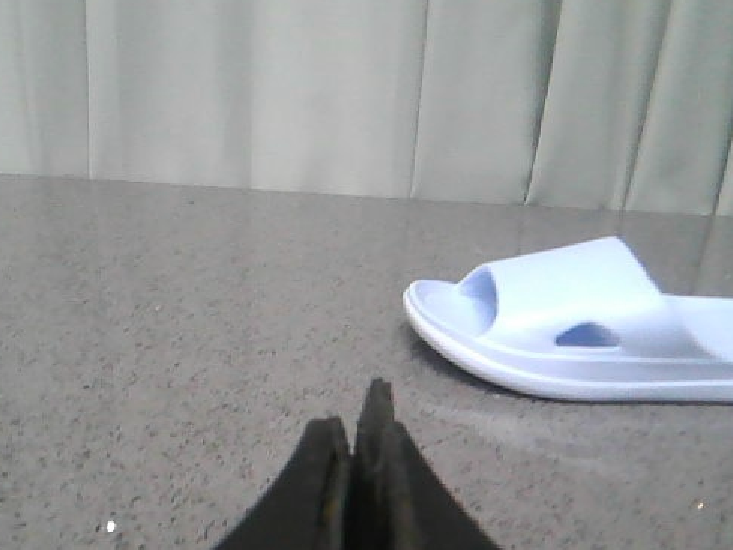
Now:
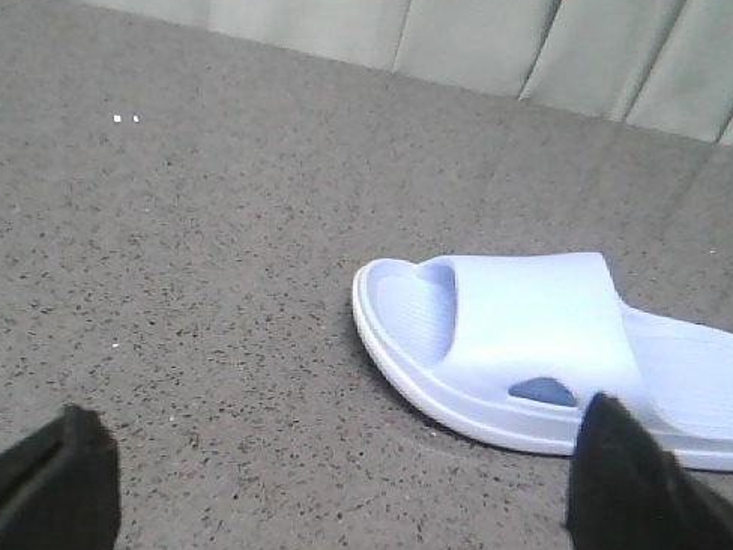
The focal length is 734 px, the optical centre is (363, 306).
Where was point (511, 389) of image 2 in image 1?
[557, 340]
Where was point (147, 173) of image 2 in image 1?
[215, 267]
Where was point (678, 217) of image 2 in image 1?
[690, 260]
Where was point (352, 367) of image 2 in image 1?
[414, 361]
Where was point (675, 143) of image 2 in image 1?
[675, 220]
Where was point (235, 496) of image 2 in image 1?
hidden
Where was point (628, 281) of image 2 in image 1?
hidden
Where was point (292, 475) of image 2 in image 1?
hidden
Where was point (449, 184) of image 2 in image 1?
[476, 255]
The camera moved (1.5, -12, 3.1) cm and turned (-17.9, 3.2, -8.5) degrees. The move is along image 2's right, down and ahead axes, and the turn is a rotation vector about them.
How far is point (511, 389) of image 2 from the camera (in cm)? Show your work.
Same point in image 1: (557, 340)
Lens distortion: small
Corrected for the turn = (557, 340) rotated by (17.9, -3.2, 8.5) degrees = (529, 134)
Disparity in y = 134 − 389 = -255 px
Pixels from centre = 134 − 306 = -172 px
Depth = (focal length × move down − pixels from centre × move ahead) ÷ disparity = (734 × (-12) − (-172) × 3.1) ÷ (-255) = (-8808 − (-533.2)) ÷ (-255) = -8274.8 ÷ (-255) = 32.5 cm
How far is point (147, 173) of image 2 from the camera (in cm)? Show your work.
Same point in image 1: (215, 267)
Lens distortion: small
Corrected for the turn = (215, 267) rotated by (17.9, -3.2, 8.5) degrees = (185, -4)
Disparity in y = -4 − 173 = -177 px
Pixels from centre = -4 − 306 = -310 px
Depth = (focal length × move down − pixels from centre × move ahead) ÷ disparity = (734 × (-12) − (-310) × 3.1) ÷ (-177) = (-8808 − (-961)) ÷ (-177) = -7847 ÷ (-177) = 44.3 cm
